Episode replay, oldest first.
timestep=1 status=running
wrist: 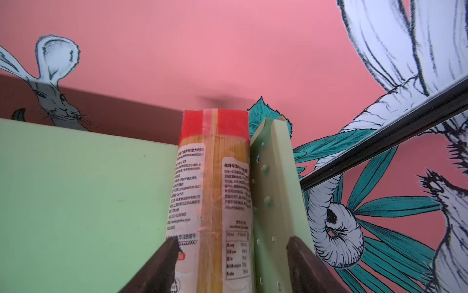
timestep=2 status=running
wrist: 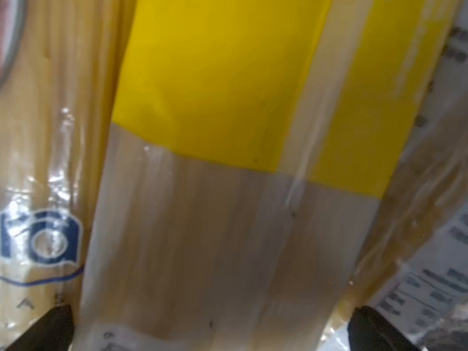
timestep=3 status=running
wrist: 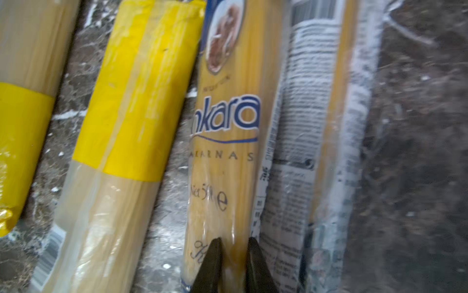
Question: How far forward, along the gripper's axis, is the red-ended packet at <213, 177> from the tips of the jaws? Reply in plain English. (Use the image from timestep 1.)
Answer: 65 millimetres forward.

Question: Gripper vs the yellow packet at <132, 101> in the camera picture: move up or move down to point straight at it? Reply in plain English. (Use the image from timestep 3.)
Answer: Up from the camera's view.

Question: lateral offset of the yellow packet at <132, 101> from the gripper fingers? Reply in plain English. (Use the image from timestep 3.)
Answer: Estimate: 76 millimetres to the left.

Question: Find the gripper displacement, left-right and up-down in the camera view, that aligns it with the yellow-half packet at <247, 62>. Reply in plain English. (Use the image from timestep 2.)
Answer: Correction is 10 millimetres to the right and 74 millimetres up.

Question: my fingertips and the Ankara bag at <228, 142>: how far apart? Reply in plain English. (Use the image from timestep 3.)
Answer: Around 56 millimetres, I'd say.

